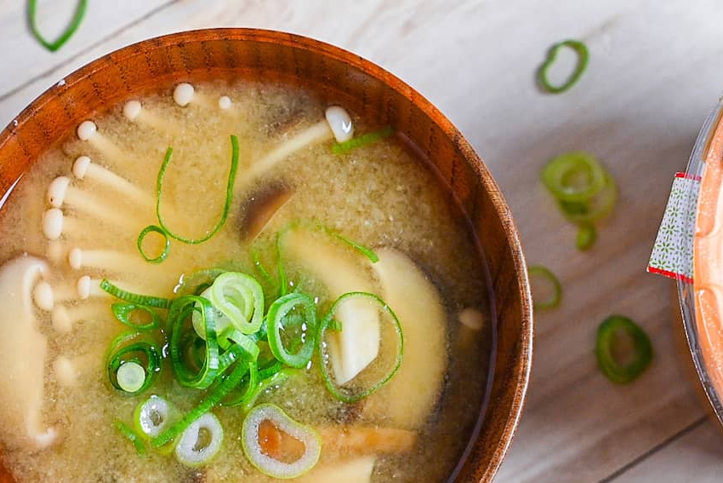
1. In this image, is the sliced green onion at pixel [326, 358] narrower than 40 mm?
yes
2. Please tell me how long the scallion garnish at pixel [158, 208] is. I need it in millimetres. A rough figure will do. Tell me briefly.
around 30 mm
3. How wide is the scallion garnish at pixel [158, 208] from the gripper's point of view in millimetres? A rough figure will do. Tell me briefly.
About 16 mm.
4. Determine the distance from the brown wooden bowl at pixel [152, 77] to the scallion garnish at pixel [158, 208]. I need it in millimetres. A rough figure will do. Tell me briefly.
26 mm
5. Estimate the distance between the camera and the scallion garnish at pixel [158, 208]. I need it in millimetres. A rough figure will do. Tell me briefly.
Roughly 277 mm from the viewpoint.
